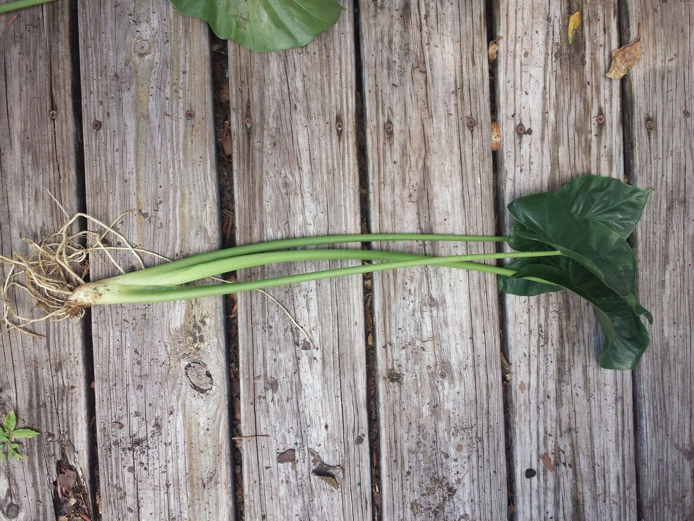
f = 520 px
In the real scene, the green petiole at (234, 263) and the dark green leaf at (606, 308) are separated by 393 millimetres, point to point.
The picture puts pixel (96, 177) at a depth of 586 millimetres.
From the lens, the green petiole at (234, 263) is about 555 millimetres away.
